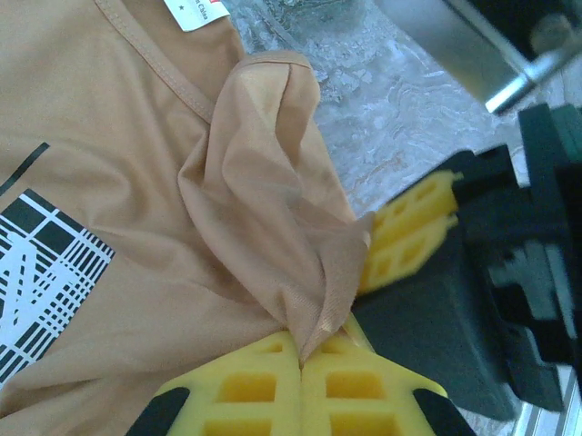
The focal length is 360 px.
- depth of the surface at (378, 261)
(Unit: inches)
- Looks like 4 inches.
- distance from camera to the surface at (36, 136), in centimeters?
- Roughly 17 centimeters from the viewpoint.
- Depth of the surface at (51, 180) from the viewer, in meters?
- Roughly 0.17 meters.
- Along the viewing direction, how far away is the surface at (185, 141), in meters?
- Roughly 0.20 meters from the viewpoint.
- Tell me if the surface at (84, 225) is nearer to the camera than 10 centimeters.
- No
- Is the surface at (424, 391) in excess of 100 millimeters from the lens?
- No
